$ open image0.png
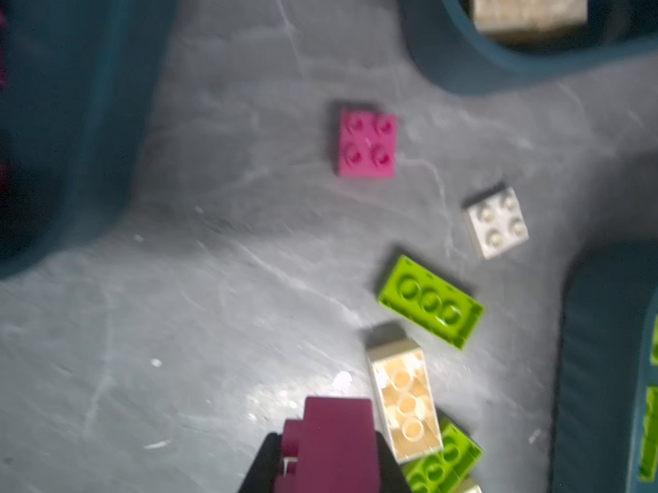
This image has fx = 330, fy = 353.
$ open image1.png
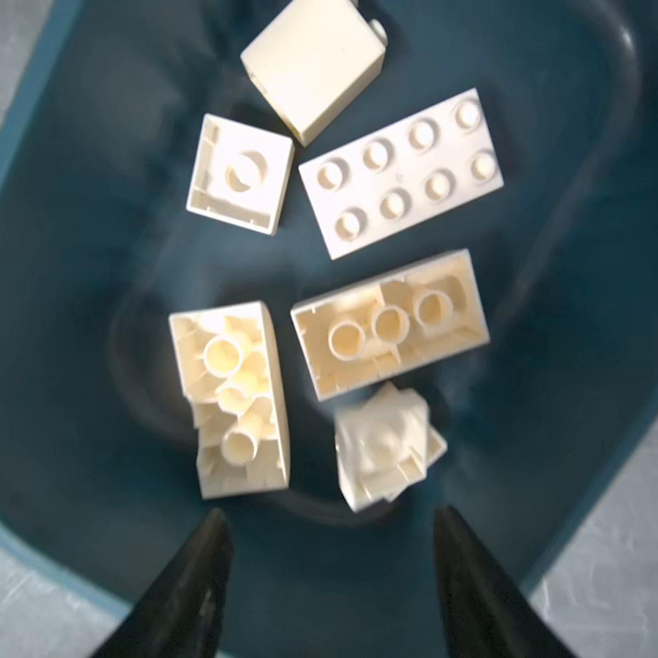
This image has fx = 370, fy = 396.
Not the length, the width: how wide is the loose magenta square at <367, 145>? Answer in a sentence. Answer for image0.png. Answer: It measures about 33 millimetres.
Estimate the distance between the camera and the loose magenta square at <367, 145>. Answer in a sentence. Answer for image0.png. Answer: The camera is 183 millimetres from the loose magenta square at <367, 145>.
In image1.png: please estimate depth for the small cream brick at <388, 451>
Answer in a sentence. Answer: It's about 134 millimetres away.
